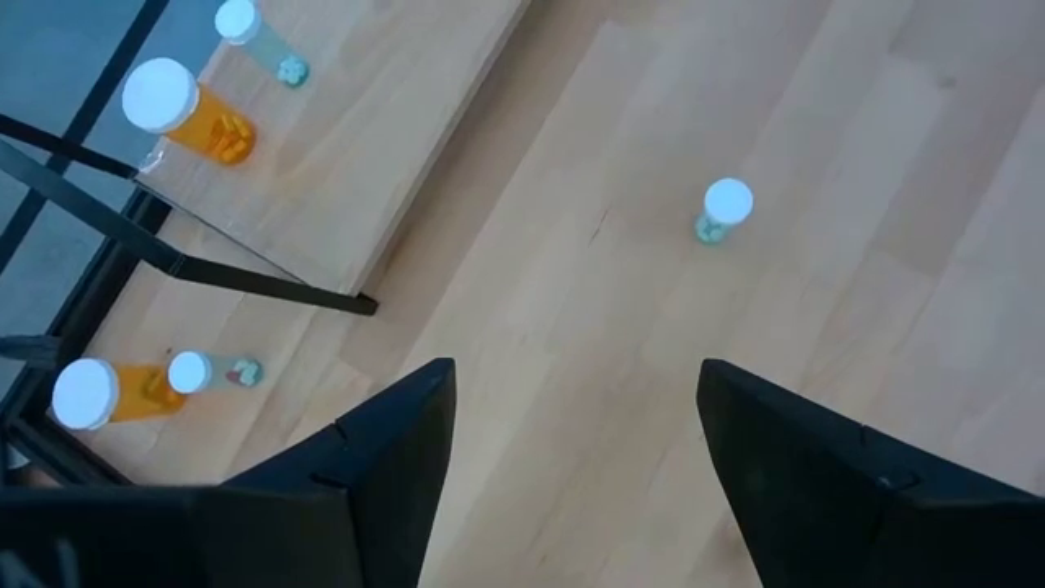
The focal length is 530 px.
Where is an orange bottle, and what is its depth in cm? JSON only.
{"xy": [172, 106], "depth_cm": 31.1}
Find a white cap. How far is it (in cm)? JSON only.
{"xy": [85, 397], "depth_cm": 33.9}
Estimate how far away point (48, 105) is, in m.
1.601
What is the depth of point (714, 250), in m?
0.359
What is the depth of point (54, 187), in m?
0.217
